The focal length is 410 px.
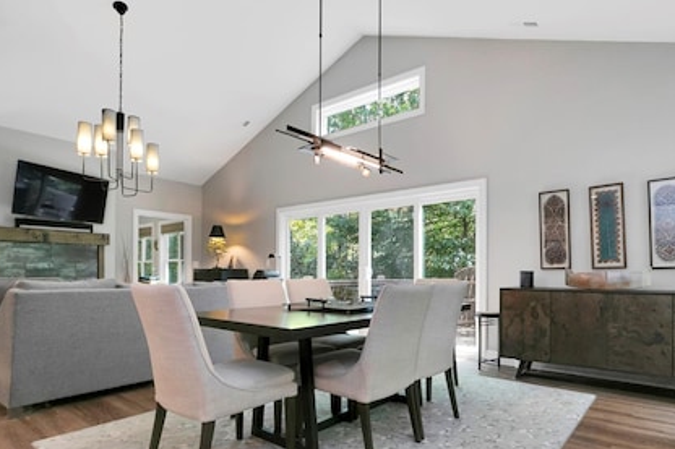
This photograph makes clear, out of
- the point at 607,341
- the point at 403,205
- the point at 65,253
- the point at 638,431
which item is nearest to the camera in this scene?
the point at 638,431

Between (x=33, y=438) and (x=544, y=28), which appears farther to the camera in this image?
(x=544, y=28)

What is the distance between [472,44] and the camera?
15.6 feet

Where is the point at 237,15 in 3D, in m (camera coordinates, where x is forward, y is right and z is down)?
(5.02, -1.09, -2.31)

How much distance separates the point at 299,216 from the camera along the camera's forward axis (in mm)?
6609

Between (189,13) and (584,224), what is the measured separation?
4.63m

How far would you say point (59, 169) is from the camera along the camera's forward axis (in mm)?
6393

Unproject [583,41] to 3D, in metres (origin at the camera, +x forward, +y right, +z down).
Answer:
(3.93, 2.35, -1.71)

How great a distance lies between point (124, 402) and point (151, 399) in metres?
0.19

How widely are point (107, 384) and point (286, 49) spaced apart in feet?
14.5

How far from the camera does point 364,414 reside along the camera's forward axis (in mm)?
1924

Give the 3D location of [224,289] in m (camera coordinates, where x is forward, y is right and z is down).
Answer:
(4.10, -1.09, 0.67)

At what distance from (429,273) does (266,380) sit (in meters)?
3.43

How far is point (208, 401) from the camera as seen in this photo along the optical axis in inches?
68.5

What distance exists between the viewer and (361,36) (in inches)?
232

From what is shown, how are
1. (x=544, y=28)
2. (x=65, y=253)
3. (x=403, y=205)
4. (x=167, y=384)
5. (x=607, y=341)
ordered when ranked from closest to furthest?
(x=167, y=384) < (x=607, y=341) < (x=544, y=28) < (x=403, y=205) < (x=65, y=253)

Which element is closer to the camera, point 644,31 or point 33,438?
point 33,438

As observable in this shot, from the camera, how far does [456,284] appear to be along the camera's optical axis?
2.51 metres

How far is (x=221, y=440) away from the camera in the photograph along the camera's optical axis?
2355 mm

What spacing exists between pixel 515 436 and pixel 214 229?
6.30 m

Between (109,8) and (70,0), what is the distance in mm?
317

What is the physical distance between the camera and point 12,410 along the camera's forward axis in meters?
2.87

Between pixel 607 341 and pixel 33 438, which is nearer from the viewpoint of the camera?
pixel 33 438
